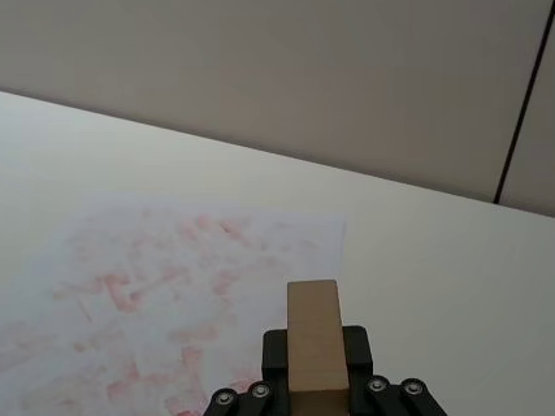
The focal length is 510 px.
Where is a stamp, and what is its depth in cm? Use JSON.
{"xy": [312, 330], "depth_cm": 15.8}
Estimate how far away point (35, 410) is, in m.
0.245
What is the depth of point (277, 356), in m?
0.154
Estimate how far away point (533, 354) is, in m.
0.307
